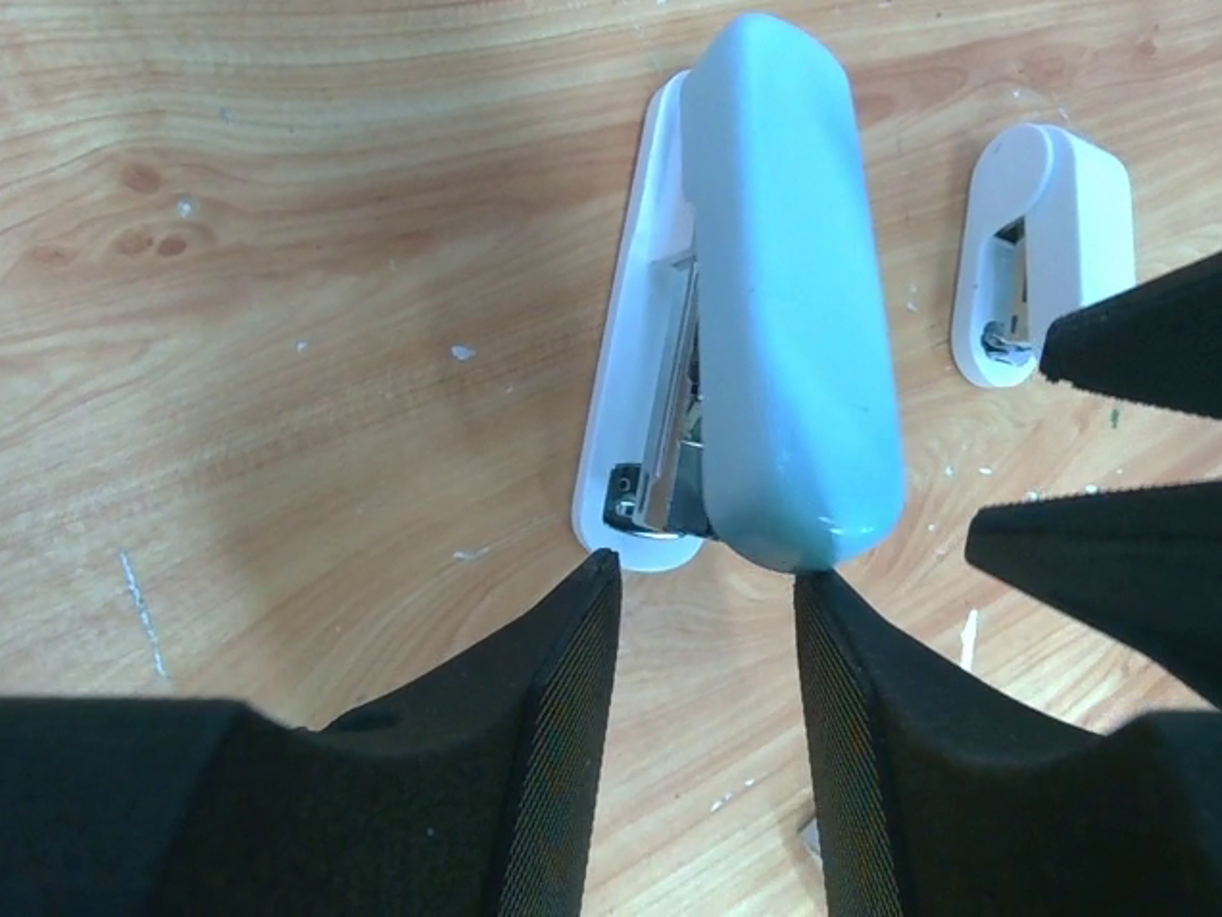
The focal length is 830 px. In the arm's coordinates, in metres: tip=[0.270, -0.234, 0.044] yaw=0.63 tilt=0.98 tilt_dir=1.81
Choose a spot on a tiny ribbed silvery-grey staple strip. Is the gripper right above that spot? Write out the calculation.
Tiny ribbed silvery-grey staple strip: pixel (131, 579)
Spot straight below the gripper: (623, 547)
Error right in the image ≈ -0.090 m
Error up in the image ≈ -0.003 m
Image right, in the arm's axes = (cos(yaw), sin(yaw)) = (cos(0.63), sin(0.63)) = (0.808, 0.589)
Image up, in the arm's axes = (-sin(yaw), cos(yaw)) = (-0.589, 0.808)
Move = error right × image right + error up × image up = -0.090 × (0.808, 0.589) + (-0.003) × (-0.589, 0.808) = (-0.071, -0.055) m
New position = tip + move = (0.270, -0.234) + (-0.071, -0.055) = (0.199, -0.289) m
Length of the move = √((-0.071)² + (-0.055)²) = 0.090 m
Lined up (within 0.02 m)? 0.090 ≥ 0.02, so no
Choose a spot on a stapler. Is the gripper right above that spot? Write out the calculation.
Stapler: pixel (742, 450)
Spot straight below the gripper: (623, 547)
Error right in the image ≈ -0.009 m, after correcting for the viewing angle (in raw pixels, the point is right of the landing spot)
Error up in the image ≈ 0.020 m
Image right, in the arm's axes = (cos(yaw), sin(yaw)) = (cos(0.63), sin(0.63)) = (0.808, 0.589)
Image up, in the arm's axes = (-sin(yaw), cos(yaw)) = (-0.589, 0.808)
Move = error right × image right + error up × image up = -0.009 × (0.808, 0.589) + 0.020 × (-0.589, 0.808) = (-0.019, 0.011) m
New position = tip + move = (0.270, -0.234) + (-0.019, 0.011) = (0.251, -0.223) m
Length of the move = √((-0.019)² + 0.011²) = 0.022 m
Lined up (within 0.02 m)? 0.022 ≥ 0.02, so no
